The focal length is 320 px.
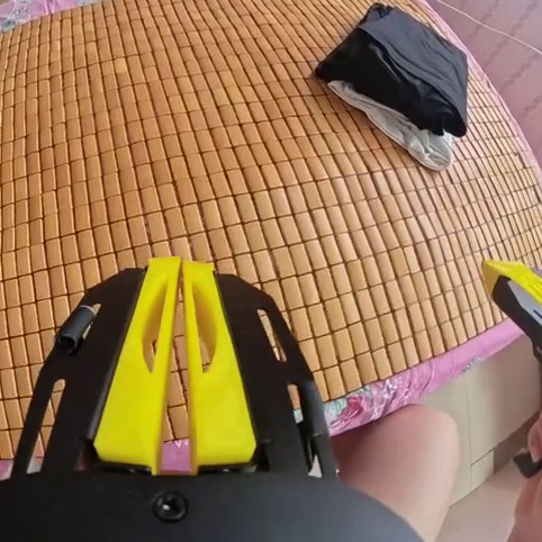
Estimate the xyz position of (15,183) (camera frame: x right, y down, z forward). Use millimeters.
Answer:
(-396, -139, 376)

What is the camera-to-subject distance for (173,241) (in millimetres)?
418

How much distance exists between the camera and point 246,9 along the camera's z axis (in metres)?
0.600

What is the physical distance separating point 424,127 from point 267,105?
318 millimetres

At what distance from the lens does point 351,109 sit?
1.853 ft

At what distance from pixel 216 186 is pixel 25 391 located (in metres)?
0.400

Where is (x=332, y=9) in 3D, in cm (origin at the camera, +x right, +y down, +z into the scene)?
(20.5, -66.6, 66.7)

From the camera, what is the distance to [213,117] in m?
0.488

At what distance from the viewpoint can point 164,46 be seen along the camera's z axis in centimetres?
51.6

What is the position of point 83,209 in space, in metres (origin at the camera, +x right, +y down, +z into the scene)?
(-0.266, -0.089, 0.395)

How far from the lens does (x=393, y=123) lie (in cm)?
57.0

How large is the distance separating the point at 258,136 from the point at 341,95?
0.214m

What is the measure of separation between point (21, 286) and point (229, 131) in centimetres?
40.3

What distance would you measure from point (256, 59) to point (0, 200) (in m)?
0.546

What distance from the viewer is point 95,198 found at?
404mm

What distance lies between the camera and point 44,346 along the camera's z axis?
0.335m

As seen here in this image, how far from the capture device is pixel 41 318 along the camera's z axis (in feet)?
1.122
